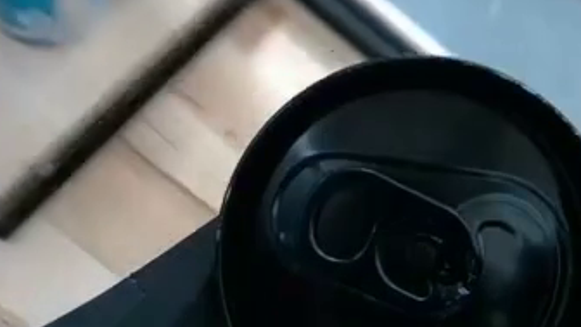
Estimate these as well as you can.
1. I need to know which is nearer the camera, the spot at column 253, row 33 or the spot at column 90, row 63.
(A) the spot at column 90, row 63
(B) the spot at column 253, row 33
A
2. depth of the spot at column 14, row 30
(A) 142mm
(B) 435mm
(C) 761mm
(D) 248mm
D
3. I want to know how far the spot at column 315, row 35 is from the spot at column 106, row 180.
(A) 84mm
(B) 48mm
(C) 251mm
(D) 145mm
D
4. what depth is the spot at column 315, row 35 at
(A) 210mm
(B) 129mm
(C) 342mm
C
